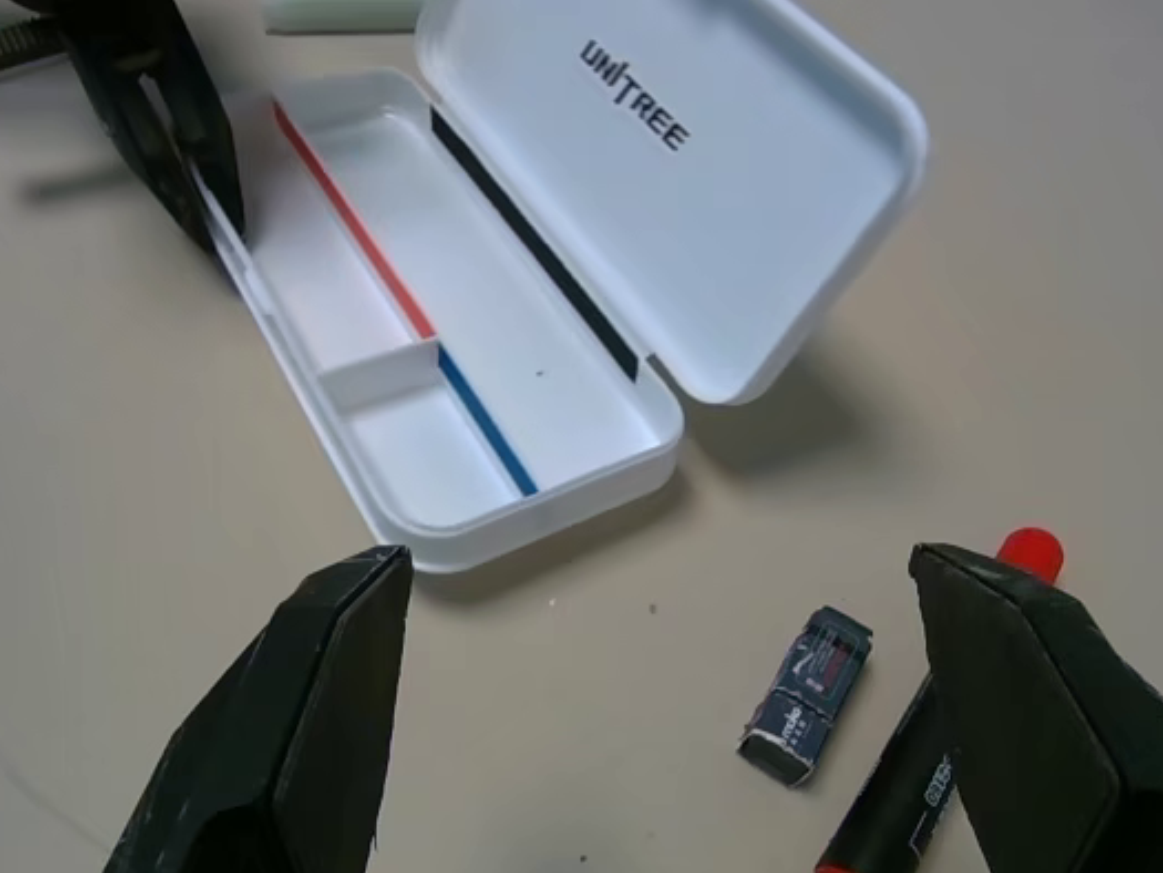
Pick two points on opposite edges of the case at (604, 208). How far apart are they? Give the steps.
Real size ≈ 17.3 cm
Edge pixels: (290, 380), (870, 64)
Size in pixels = sqrt((870 - 290)^2 + (380 - 64)^2) = 660 px
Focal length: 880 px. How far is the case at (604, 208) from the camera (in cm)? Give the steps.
Depth = focal length * real size / size in pixels = 880 * 17.3 / 660 = 23.1 cm
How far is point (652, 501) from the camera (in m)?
0.25
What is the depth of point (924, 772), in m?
0.20
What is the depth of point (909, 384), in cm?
28.9
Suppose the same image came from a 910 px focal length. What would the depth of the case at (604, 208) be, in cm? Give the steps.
Depth = focal length * real size / size in pixels = 910 * 17.3 / 660 = 23.9 cm
